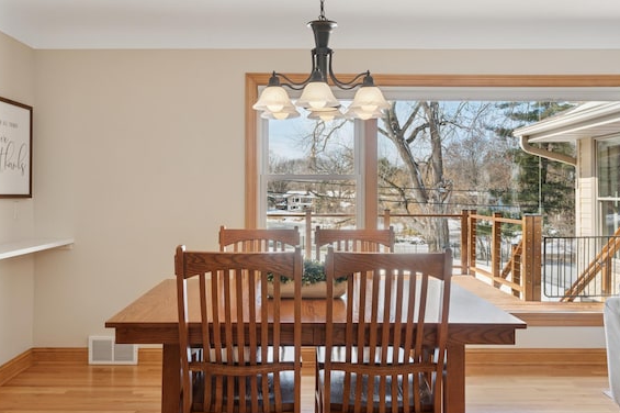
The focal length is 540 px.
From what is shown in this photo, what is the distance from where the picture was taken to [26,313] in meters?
3.74

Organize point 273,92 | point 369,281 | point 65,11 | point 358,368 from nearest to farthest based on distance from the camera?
1. point 358,368
2. point 273,92
3. point 369,281
4. point 65,11

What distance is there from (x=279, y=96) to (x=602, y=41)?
2.79 meters

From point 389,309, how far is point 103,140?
279 cm

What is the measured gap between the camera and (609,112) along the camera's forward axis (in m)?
3.96

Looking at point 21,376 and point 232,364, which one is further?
point 21,376

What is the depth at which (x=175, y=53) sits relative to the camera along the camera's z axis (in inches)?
149

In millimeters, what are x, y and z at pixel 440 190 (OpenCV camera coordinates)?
(956, -117, 3963)

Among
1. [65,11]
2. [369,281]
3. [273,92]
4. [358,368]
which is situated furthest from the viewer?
[65,11]

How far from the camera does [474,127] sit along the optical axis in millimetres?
3957

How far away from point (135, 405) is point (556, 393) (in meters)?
2.53

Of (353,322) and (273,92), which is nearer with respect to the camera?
(353,322)

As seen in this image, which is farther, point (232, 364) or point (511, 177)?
point (511, 177)

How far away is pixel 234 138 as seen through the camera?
3.81 m

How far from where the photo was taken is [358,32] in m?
3.76

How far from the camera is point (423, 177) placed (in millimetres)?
3965

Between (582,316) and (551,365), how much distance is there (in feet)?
1.34

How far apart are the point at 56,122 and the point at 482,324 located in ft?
10.5

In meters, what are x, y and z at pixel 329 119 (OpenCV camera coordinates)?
(0.09, -0.40, 2.50)

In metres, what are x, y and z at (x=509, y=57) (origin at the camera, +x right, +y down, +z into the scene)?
(1.42, -1.06, 3.84)

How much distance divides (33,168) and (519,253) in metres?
3.56

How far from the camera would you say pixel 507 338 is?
6.28 feet

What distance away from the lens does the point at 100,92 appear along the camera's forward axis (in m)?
3.79
